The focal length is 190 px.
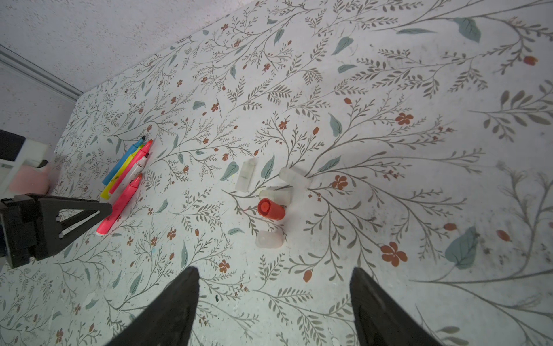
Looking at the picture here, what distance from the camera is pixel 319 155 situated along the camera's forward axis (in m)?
0.227

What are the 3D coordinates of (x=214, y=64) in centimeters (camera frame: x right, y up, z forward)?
(-11.8, 19.1, 37.9)

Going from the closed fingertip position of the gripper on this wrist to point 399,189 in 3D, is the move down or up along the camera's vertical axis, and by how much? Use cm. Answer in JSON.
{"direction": "up", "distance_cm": 3.2}

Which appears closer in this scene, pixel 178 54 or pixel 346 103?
pixel 346 103

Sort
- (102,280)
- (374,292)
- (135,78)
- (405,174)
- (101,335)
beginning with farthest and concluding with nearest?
(135,78) → (102,280) → (101,335) → (405,174) → (374,292)

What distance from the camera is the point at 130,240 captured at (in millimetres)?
314

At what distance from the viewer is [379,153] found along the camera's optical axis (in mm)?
200

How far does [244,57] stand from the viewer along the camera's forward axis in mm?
348

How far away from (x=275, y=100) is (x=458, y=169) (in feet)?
0.716

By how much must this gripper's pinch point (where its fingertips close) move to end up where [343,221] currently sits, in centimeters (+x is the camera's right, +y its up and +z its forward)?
(7.0, 0.0, 9.9)

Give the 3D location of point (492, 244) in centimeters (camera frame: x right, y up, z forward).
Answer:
(16.5, -5.4, 14.6)

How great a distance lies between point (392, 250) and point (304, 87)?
0.687 feet

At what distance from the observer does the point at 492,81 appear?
180 mm

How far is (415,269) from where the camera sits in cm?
16.0

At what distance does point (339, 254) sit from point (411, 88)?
0.181 meters

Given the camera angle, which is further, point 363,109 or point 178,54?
point 178,54

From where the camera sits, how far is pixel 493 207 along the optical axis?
15.2cm

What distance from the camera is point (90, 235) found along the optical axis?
1.195 ft

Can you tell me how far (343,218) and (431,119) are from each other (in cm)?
12.6

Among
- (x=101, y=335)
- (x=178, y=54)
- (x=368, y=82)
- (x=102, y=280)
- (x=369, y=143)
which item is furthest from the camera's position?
(x=178, y=54)

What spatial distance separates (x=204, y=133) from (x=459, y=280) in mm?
342

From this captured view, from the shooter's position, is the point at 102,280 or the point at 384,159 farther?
the point at 102,280

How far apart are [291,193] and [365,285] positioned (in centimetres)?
14.7

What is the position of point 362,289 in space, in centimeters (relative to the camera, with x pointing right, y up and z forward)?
(3.7, -4.8, 8.1)

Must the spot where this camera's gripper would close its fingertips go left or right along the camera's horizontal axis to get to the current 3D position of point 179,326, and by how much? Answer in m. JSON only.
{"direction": "left", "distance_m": 0.038}

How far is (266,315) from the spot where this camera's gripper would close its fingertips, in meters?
0.134

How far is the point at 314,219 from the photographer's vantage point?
0.206 metres
